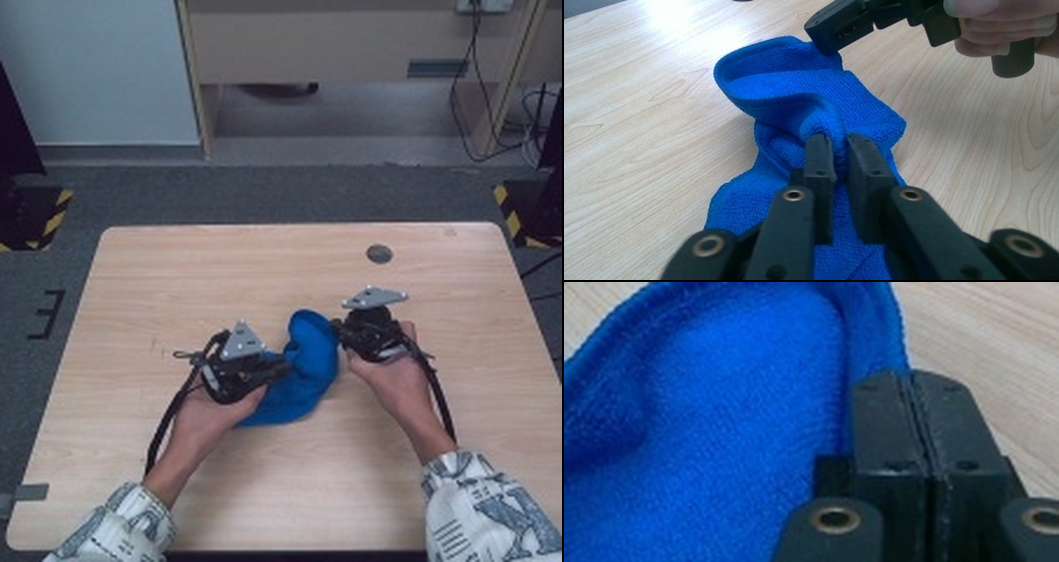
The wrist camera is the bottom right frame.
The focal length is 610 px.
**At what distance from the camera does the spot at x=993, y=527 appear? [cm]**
7.0 cm

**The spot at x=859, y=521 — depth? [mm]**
71 mm

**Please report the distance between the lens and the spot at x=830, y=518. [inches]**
2.8 in

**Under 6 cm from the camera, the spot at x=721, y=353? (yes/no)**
No

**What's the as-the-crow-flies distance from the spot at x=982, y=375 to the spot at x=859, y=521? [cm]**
12.8 cm

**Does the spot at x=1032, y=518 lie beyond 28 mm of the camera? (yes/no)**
Yes

